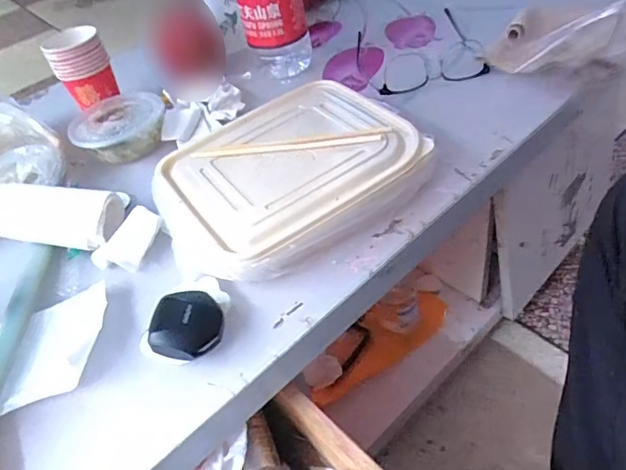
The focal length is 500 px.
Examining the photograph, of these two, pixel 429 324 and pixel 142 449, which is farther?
pixel 429 324

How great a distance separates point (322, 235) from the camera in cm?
41.6

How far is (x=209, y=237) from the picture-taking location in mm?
415

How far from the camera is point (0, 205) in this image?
466 millimetres

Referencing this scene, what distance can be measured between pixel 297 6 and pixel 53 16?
196.6cm

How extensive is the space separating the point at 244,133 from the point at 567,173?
1.579ft

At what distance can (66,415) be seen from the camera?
1.163 ft

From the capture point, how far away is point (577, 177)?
0.731 meters

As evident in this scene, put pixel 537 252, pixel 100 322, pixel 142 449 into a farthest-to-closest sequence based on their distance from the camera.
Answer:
1. pixel 537 252
2. pixel 100 322
3. pixel 142 449

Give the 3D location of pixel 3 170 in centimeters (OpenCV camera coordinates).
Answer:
(-32.5, -6.7, 52.1)

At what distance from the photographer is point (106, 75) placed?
613 millimetres

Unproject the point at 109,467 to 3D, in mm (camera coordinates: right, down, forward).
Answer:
(-136, 155, 332)

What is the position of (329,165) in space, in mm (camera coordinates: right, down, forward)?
(15, -64, 451)

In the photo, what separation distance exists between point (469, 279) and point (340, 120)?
1.289 feet

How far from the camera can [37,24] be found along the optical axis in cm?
209.7

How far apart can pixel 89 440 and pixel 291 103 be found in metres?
0.367

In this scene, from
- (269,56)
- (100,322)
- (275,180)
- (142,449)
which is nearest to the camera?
(142,449)

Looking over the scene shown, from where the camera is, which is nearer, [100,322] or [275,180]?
[100,322]

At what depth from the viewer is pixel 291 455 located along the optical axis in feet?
1.543

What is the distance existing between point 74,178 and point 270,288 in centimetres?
30.6

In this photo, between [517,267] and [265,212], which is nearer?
[265,212]

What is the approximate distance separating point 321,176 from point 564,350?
575 mm

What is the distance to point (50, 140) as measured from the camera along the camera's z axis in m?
0.570
